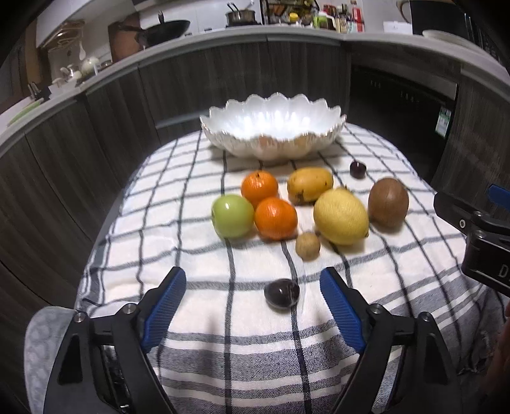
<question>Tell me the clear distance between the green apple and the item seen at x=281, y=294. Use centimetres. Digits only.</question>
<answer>6</answer>
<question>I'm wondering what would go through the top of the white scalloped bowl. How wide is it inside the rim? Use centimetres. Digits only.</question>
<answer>27</answer>
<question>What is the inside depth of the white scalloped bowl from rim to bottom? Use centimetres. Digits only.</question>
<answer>6</answer>
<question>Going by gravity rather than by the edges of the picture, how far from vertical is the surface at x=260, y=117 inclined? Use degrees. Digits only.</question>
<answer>49</answer>
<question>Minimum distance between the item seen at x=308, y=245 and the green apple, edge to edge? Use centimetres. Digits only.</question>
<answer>5</answer>
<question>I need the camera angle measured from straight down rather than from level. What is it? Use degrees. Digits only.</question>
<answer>47</answer>
